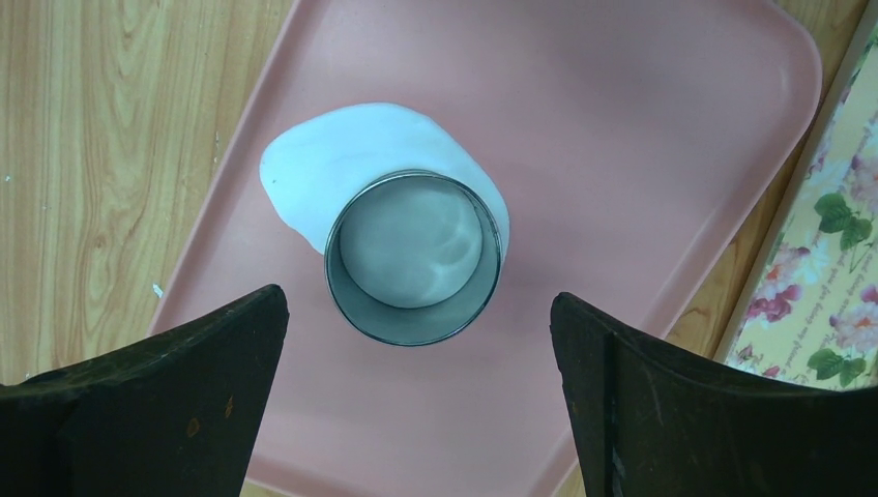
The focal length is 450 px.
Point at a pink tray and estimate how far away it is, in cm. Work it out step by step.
Pixel: (626, 106)
Edges: (185, 248), (722, 248)
Size in the image = 722 − 185 = 537 px
Real size ≈ 26.1 cm
Depth = focal length × real size ÷ size in the image = 450 × 26.1 ÷ 537 = 21.9 cm
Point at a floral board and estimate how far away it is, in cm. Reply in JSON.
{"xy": [806, 333], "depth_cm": 24.7}
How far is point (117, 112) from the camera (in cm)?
18.1
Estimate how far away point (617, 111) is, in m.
0.203
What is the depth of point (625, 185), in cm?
21.2
